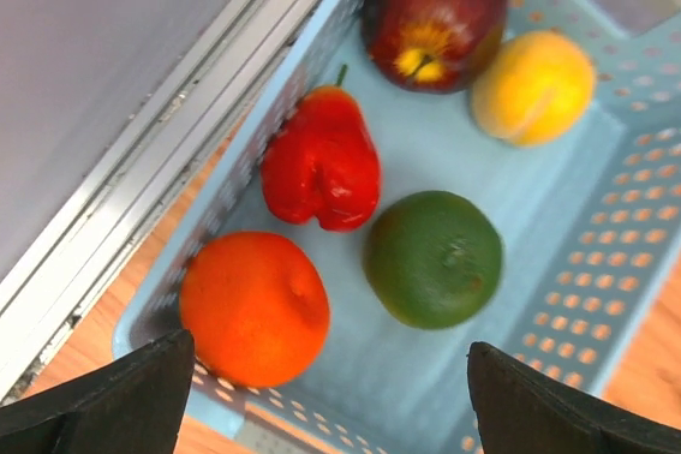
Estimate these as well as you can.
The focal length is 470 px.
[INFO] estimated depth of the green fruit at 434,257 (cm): 23.8
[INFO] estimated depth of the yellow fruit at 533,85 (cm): 25.0
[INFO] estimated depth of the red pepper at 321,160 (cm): 22.4
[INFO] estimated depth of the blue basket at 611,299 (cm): 25.8
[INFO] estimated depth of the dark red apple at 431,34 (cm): 23.0
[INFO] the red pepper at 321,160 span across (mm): 58
